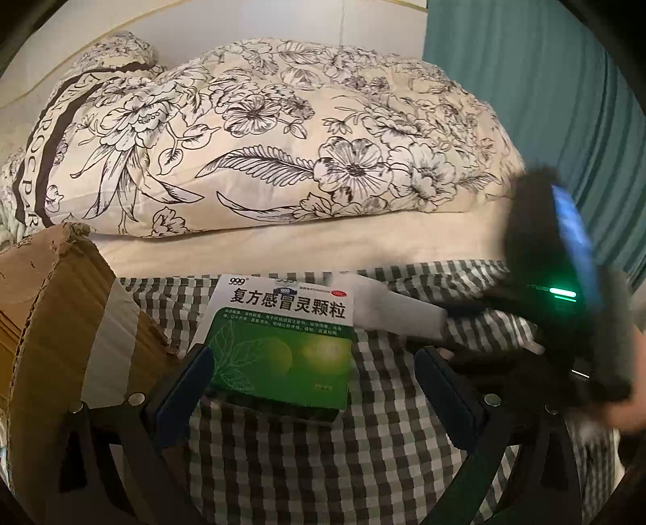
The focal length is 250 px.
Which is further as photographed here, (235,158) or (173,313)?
(235,158)

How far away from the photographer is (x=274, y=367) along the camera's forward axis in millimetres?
121

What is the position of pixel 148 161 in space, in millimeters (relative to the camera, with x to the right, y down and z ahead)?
(-193, -135, 222)

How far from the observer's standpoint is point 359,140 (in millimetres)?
282

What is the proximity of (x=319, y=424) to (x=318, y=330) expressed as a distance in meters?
0.086

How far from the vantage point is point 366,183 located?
0.287 m

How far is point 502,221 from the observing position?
36.3 centimetres

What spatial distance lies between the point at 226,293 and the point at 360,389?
0.128m

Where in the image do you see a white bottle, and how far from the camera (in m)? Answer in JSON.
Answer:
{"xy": [396, 311], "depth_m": 0.195}

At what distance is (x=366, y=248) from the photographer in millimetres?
299

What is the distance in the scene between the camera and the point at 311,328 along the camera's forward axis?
0.137 meters

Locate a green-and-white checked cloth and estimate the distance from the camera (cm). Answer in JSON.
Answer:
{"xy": [323, 452], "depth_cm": 15.1}

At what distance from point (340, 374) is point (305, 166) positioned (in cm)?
23.2

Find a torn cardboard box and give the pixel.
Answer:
(60, 306)

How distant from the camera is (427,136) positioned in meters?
0.304

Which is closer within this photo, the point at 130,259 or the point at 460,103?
the point at 130,259

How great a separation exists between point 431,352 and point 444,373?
0.016 metres

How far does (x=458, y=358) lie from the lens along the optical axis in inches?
5.26

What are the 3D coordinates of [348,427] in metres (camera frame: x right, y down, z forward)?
(0.027, 0.116, 0.165)

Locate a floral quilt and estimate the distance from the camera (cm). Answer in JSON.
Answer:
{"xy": [263, 133], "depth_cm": 24.9}
